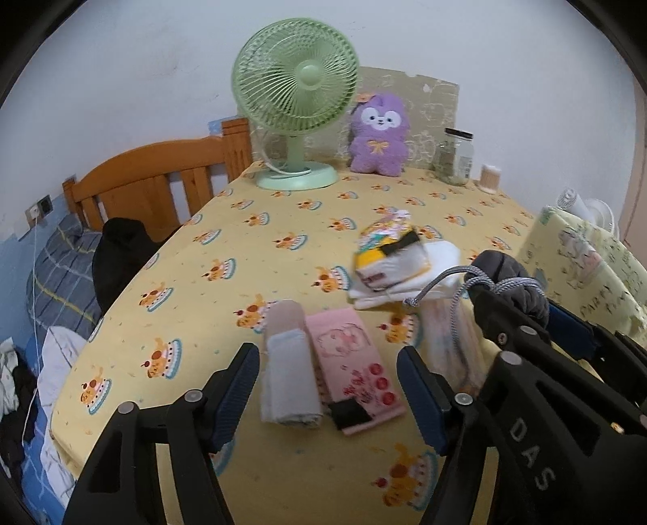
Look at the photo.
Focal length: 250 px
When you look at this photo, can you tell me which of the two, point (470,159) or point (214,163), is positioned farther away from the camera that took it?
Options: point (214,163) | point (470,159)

point (214,163)

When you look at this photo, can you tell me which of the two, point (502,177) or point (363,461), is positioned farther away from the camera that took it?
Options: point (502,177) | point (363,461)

point (502,177)

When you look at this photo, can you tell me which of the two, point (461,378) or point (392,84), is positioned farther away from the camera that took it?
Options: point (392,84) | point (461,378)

point (392,84)

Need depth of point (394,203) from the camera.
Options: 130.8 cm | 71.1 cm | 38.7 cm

38.7 cm

